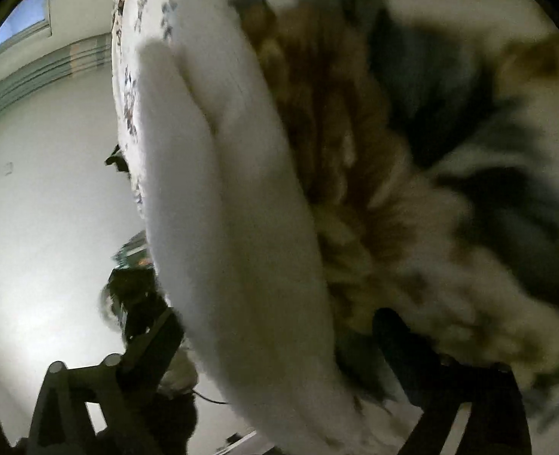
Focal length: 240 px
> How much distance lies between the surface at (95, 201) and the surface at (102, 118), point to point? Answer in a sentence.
From the surface at (95, 201) to the surface at (102, 118) it is 70cm.
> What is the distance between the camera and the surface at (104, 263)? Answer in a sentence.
The range from the camera to the surface at (104, 263) is 135cm.
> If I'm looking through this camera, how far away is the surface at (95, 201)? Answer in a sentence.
Looking through the camera, the surface at (95, 201) is about 134cm away.
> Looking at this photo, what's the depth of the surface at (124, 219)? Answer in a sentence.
The camera sees the surface at (124, 219) at a depth of 151cm.
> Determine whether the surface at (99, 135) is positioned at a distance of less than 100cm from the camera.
no
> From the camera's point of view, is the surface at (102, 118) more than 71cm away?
yes
